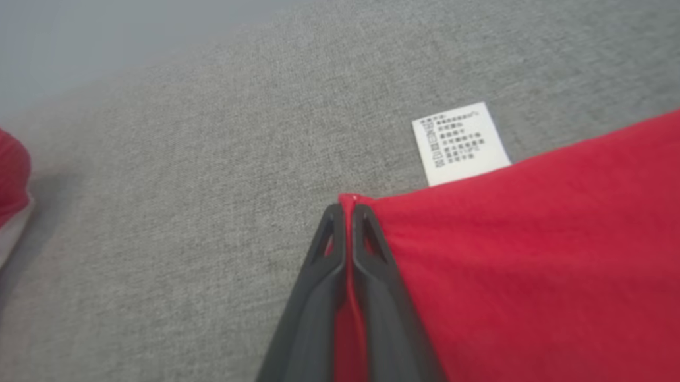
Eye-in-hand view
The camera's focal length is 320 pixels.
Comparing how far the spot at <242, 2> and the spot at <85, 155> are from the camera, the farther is the spot at <242, 2>.
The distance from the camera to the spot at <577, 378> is 0.067 meters.
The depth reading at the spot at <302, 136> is 0.127 meters.
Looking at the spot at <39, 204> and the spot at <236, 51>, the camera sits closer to the spot at <39, 204>.
